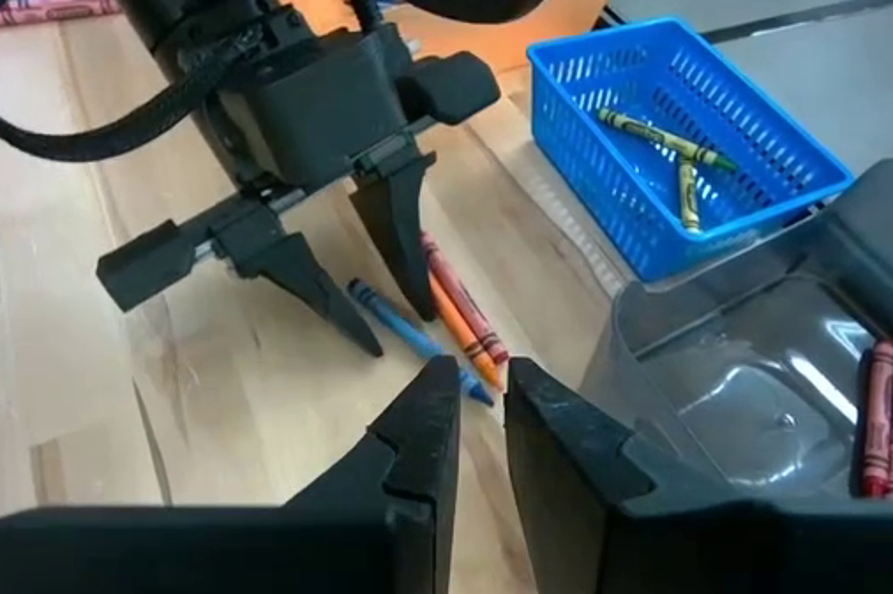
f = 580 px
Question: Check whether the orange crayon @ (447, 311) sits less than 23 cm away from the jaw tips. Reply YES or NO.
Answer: YES

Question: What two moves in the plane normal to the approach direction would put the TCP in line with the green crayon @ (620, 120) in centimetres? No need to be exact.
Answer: Move 10 cm to the right and 3 cm up to align with the green crayon @ (620, 120).

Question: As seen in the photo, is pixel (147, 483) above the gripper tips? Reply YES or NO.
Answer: NO.

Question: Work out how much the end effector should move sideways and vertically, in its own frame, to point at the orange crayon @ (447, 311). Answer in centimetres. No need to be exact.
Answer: Aligning the claw with the orange crayon @ (447, 311) in the gripper's own frame takes 1 cm to the left and 5 cm down.

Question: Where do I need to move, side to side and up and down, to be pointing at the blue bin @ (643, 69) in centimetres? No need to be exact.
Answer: Move 12 cm to the right and 6 cm up to align with the blue bin @ (643, 69).

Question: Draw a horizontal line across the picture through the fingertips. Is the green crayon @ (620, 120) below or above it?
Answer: The green crayon @ (620, 120) appears above the fingertips in the picture.

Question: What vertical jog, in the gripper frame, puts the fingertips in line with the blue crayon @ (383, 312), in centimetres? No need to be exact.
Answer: The up/down move of the end effector in its own frame that lines it up with the blue crayon @ (383, 312) is 5 cm down.

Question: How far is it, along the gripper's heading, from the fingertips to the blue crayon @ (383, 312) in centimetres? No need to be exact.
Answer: 16 cm.

